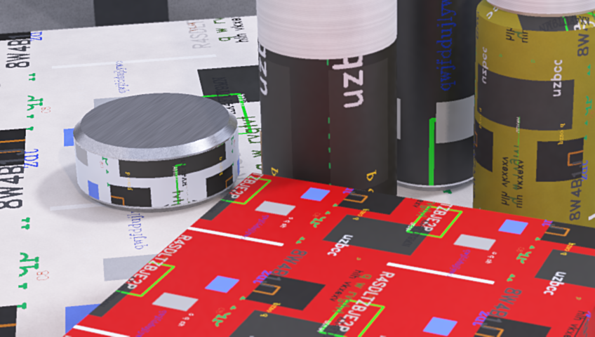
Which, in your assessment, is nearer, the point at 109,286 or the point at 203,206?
the point at 109,286

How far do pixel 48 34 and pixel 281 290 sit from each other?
519 millimetres

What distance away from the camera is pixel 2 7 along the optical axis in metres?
3.460

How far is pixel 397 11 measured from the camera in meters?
0.764

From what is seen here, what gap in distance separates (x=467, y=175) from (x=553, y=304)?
0.808 feet

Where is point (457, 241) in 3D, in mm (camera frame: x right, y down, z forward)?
(62, 28, 603)

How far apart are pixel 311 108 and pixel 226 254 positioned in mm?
88

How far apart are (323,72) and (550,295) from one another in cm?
14.6

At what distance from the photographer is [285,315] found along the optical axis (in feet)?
1.816

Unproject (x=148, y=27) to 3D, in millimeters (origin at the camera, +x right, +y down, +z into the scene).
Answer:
(-101, -96, 1055)

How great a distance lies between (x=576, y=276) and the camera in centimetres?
57.4

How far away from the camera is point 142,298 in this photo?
22.37 inches

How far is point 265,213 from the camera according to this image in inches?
24.85

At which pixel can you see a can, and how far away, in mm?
(156,152), 770 mm

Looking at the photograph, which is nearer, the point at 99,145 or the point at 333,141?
the point at 333,141

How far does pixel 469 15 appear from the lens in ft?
2.504

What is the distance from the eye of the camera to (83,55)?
100.6cm

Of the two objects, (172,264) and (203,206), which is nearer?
(172,264)
